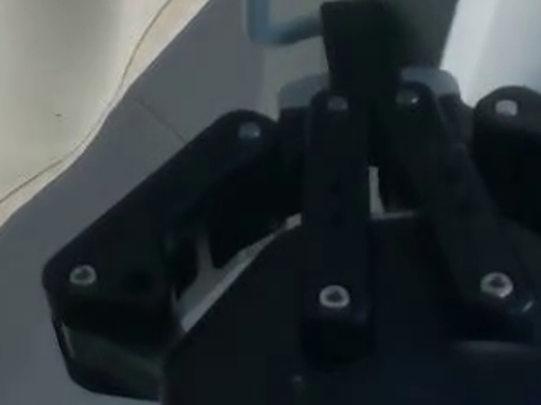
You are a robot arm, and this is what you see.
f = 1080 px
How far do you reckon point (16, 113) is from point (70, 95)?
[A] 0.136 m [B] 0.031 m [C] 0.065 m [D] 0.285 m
[B] 0.031 m

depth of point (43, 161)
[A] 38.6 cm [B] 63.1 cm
[B] 63.1 cm

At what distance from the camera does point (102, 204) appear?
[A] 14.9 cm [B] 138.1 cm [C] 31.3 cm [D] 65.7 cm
[B] 138.1 cm

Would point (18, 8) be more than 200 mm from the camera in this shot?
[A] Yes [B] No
[A] Yes

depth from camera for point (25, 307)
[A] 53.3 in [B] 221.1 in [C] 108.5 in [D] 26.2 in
[A] 53.3 in

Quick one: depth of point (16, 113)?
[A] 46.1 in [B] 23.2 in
[B] 23.2 in

